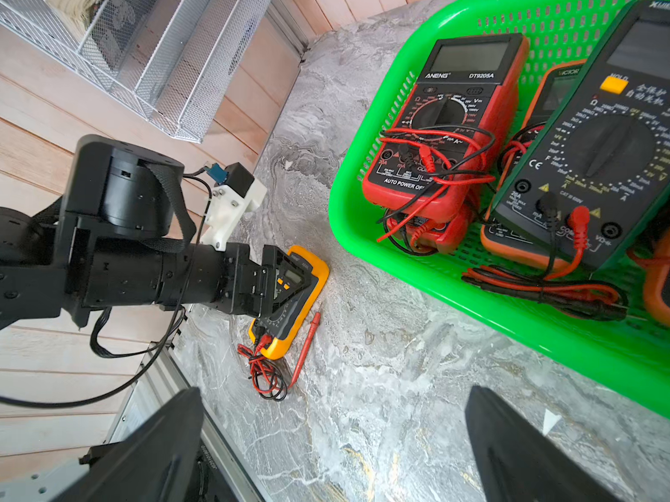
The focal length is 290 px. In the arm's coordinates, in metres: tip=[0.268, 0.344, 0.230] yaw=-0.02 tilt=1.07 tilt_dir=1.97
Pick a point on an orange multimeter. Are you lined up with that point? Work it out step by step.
Orange multimeter: pixel (505, 243)
Going straight down, the gripper lands at: (483, 402)
Error right in the image ≈ 0.050 m
Error up in the image ≈ 0.113 m
Image right, in the arm's axes = (cos(yaw), sin(yaw)) = (cos(-0.02), sin(-0.02)) = (1.000, -0.020)
Image up, in the arm's axes = (-sin(yaw), cos(yaw)) = (0.020, 1.000)
Move = error right × image right + error up × image up = 0.050 × (1.000, -0.020) + 0.113 × (0.020, 1.000) = (0.052, 0.112) m
Target = tip + move = (0.268, 0.344) + (0.052, 0.112) = (0.320, 0.456) m
Length of the move = √(0.052² + 0.112²) = 0.123 m
Lined up (within 0.02 m)? 0.123 ≥ 0.02, so no
